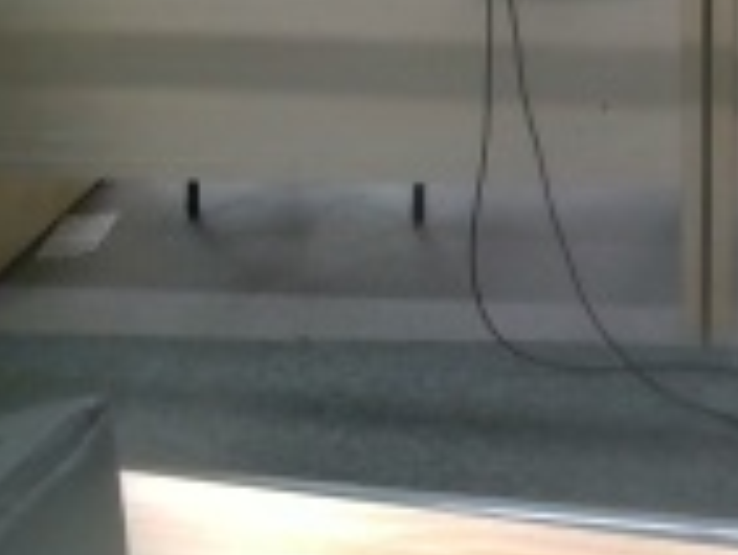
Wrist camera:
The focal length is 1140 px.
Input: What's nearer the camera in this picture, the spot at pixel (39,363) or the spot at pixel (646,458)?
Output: spot at pixel (646,458)
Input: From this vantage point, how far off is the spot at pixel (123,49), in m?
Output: 1.54
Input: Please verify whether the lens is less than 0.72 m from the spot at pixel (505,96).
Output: no
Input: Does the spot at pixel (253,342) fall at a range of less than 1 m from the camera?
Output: no
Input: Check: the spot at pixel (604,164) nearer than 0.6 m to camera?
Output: no
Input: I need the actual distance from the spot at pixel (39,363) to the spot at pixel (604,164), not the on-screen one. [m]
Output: 0.92
